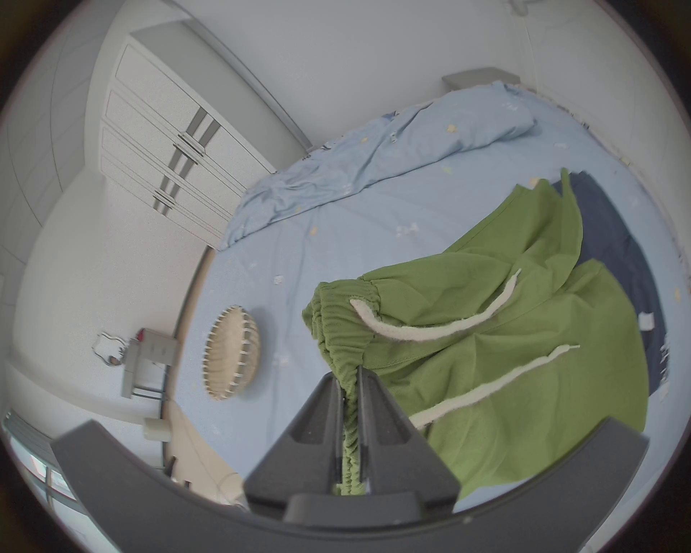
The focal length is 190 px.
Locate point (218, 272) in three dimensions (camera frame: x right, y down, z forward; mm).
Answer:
(-704, -27, 928)

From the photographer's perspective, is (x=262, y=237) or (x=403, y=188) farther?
(x=262, y=237)

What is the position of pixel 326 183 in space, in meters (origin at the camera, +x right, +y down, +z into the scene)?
(-0.060, -0.326, 0.609)

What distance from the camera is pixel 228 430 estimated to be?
16.01 inches

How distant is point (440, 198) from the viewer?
0.389m

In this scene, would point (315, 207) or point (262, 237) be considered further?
point (262, 237)

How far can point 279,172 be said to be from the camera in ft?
3.224

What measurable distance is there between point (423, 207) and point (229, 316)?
25.72 inches

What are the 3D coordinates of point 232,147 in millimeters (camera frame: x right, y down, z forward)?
(-709, -821, 930)

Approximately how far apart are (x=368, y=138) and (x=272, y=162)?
2.625 feet

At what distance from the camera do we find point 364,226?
18.70 inches

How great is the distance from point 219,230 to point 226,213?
33.2 centimetres

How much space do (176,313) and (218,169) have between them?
2619 millimetres

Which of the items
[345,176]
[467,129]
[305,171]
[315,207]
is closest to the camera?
[467,129]

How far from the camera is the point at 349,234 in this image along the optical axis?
0.491 meters

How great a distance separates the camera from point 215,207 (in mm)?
1413

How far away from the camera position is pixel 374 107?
1.064 metres

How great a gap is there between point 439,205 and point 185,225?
2.337m

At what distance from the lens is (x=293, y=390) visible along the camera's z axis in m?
0.367

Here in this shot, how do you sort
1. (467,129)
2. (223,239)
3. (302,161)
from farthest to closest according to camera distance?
(223,239) > (302,161) > (467,129)

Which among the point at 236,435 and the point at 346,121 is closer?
the point at 236,435

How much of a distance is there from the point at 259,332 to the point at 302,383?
22.2cm

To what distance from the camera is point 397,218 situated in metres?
0.429
